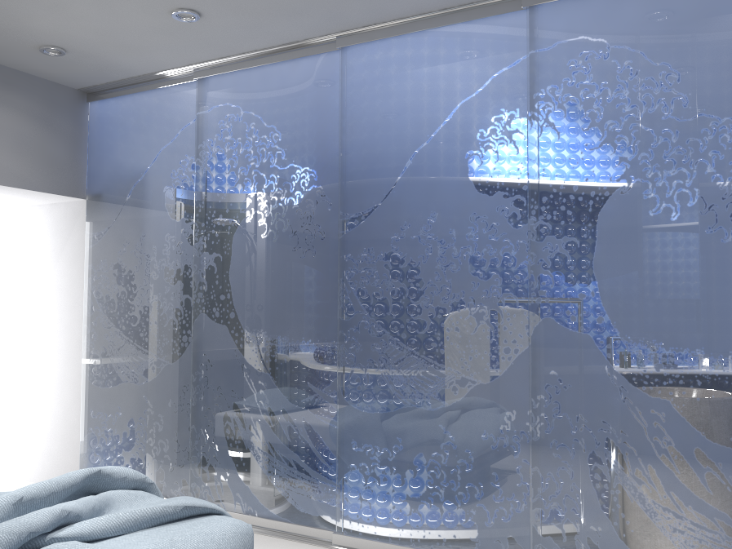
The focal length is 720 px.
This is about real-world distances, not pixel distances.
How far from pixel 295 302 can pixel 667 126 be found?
6.88 feet

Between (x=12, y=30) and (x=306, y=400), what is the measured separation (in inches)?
101

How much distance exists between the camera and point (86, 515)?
2.56m

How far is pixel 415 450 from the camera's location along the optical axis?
3610 millimetres

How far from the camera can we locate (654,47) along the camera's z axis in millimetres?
3102

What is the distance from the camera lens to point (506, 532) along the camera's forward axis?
3362mm

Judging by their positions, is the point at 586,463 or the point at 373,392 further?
the point at 373,392

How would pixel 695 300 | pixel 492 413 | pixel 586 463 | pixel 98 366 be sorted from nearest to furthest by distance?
pixel 695 300 < pixel 586 463 < pixel 492 413 < pixel 98 366

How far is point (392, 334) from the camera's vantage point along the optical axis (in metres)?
3.70

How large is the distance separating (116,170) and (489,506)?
3.23m

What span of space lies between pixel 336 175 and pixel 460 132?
29.6 inches

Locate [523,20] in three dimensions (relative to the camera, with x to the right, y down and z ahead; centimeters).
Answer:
(75, -120, 343)

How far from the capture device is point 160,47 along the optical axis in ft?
13.7

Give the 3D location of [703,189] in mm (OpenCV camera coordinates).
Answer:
(1390, -350, 2982)

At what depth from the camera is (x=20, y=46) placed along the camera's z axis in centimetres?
415

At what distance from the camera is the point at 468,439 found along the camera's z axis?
11.4 feet

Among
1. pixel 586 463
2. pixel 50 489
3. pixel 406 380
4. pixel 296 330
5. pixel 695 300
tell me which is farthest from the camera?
pixel 296 330

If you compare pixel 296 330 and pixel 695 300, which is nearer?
pixel 695 300

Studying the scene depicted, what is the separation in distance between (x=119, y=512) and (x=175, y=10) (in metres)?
2.41

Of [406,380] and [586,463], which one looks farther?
[406,380]

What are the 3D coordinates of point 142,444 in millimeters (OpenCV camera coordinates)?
(-1427, 1083, 4626)

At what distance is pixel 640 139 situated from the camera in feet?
10.2

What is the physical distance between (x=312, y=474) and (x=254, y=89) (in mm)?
2233
